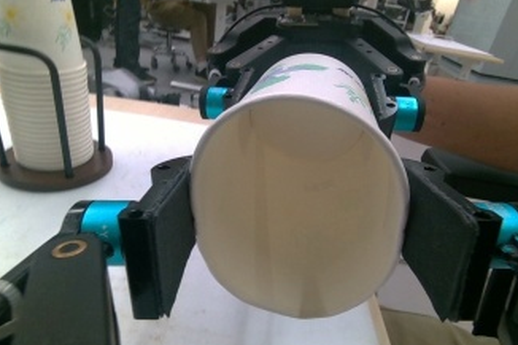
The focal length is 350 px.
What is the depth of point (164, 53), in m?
3.278
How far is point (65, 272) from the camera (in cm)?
6.2
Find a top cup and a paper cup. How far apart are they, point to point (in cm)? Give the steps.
Top cup: pixel (34, 16), depth ≈ 27.6 cm
Paper cup: pixel (301, 189), depth ≈ 12.9 cm
Gap in the image plane ≈ 24.0 cm
Depth gap = 27.6 − 12.9 = 14.7 cm
Straight-line distance = √(gap in the image plane² + depth gap²) = √(24.0² + 14.7²) = 28.1 cm
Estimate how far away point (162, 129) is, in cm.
49.2
